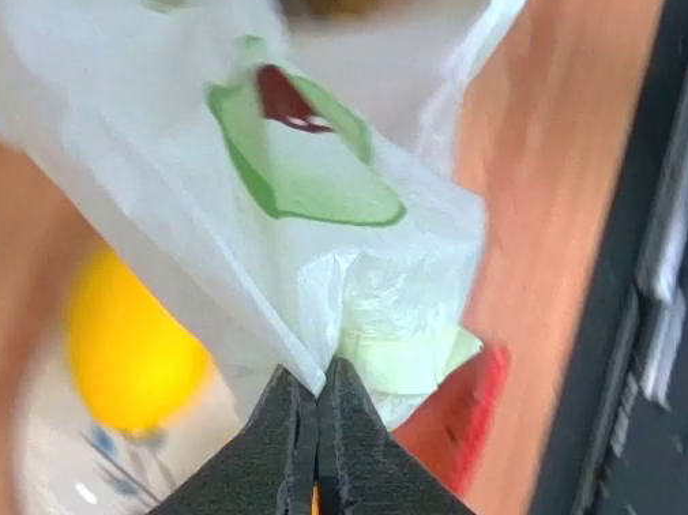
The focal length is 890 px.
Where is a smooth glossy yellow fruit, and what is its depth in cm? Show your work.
Pixel: (138, 357)
Opposite edges: (70, 300), (175, 410)
Size in pixels = sqrt((175 - 70)^2 + (410 - 300)^2) = 152 px
Real size: about 6.4 cm
Distance = focal length * real size / size in pixels = 890 * 6.4 / 152 = 37.5 cm
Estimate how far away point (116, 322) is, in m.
0.358
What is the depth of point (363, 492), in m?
0.091
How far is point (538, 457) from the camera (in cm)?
46.3
